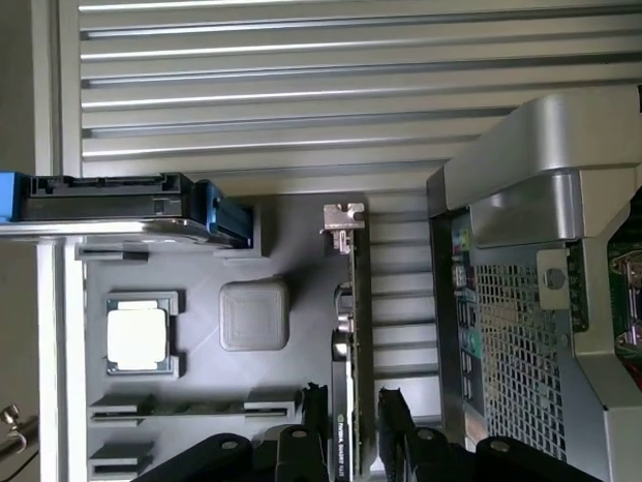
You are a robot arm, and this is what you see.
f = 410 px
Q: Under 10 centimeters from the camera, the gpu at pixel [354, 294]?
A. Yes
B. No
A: B. No
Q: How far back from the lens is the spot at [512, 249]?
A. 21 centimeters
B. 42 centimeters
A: A. 21 centimeters
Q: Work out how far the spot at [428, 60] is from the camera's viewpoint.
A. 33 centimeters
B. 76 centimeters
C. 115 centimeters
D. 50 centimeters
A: A. 33 centimeters
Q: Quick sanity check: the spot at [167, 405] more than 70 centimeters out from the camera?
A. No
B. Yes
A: A. No
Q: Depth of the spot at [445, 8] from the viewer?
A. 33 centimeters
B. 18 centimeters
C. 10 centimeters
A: A. 33 centimeters
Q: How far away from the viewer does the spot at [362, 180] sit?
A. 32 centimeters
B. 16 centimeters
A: A. 32 centimeters
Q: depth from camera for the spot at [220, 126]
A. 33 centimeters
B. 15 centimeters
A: A. 33 centimeters
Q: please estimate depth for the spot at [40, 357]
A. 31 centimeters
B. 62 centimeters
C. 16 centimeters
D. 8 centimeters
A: A. 31 centimeters
